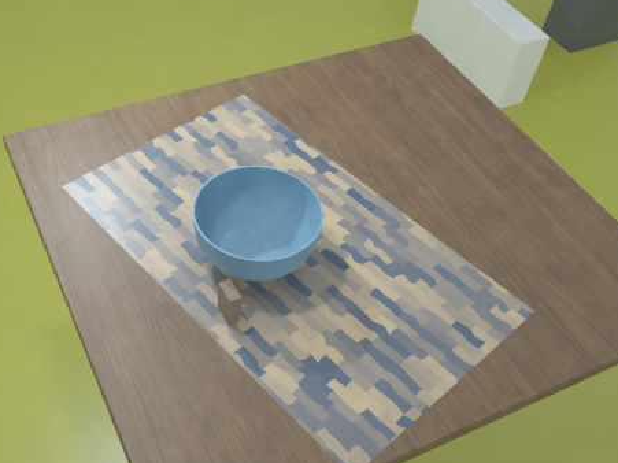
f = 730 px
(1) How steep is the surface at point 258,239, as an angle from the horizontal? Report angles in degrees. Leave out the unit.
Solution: 0
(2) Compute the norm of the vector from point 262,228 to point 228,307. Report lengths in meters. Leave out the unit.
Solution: 0.203
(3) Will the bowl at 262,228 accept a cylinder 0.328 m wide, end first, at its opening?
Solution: no
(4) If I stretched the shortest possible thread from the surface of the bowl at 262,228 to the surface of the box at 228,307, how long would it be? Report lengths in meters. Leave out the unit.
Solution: 0.015
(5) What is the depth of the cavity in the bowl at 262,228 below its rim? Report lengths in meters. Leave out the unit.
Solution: 0.093
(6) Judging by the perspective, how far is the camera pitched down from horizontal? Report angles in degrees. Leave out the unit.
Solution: 47
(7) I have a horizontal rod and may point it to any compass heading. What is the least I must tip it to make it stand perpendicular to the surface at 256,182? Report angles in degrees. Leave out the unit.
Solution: 10
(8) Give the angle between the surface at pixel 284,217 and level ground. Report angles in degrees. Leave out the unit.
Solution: 52
